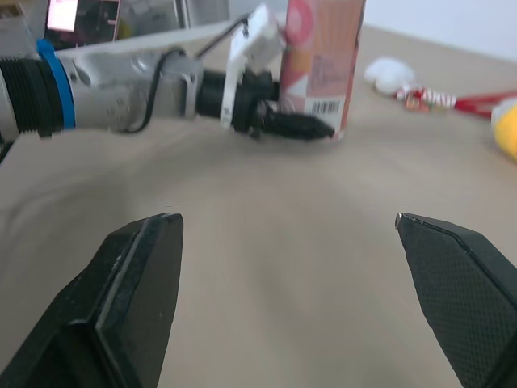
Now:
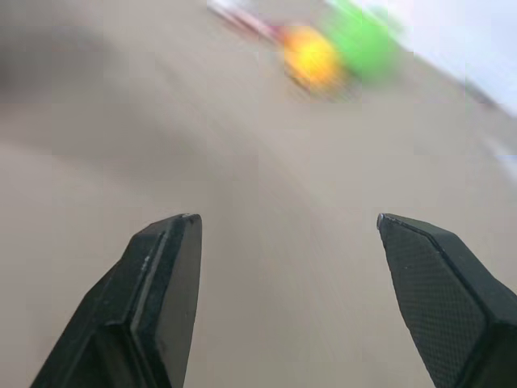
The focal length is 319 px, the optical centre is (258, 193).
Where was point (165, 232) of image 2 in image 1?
on the gripper
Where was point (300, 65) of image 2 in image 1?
[497, 130]
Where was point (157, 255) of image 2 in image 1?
on the gripper
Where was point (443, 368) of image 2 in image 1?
on the gripper
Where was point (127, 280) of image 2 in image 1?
on the gripper
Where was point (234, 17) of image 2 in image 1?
[388, 89]
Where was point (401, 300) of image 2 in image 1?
on the gripper
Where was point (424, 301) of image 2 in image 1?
on the gripper
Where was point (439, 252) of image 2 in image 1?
on the gripper
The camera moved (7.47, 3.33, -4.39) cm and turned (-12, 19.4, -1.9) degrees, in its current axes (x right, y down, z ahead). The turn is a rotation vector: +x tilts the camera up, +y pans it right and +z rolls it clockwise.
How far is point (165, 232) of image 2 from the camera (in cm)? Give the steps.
In image 1: it moves with the camera, so can't triangulate
Depth ≈ 7.6 cm
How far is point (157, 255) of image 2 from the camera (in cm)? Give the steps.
In image 1: it moves with the camera, so can't triangulate
Depth ≈ 6.8 cm
